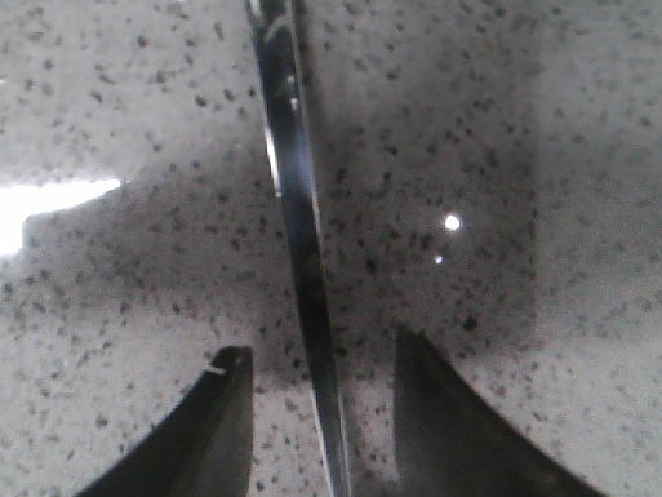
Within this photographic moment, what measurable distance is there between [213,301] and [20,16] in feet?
0.211

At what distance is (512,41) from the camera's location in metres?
0.124

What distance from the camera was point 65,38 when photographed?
0.369 feet

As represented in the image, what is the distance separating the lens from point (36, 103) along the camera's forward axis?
115 millimetres

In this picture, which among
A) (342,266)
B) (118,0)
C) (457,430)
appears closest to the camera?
(457,430)

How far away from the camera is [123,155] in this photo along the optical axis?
120 mm

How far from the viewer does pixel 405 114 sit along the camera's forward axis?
0.126m

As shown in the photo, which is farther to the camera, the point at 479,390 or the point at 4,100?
the point at 479,390

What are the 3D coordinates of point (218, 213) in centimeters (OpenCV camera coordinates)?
(-2.3, -0.7, 12.7)

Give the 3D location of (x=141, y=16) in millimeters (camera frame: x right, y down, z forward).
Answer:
(-34, -42, 113)

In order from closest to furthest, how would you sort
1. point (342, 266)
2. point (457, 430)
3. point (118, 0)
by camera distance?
point (457, 430) < point (118, 0) < point (342, 266)

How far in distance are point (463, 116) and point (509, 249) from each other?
1.23 inches

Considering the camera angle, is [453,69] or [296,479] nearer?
[453,69]

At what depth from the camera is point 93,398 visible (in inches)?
5.36

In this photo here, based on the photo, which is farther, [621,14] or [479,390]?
[479,390]

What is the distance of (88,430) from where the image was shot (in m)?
0.139

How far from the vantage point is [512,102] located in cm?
12.8

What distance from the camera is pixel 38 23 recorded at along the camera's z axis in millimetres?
111

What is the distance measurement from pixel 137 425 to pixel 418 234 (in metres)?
0.074

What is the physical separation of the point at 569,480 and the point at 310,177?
0.073m

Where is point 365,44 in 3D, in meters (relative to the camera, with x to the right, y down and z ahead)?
(0.007, -0.039, 0.120)

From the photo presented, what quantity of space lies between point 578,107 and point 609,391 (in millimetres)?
69
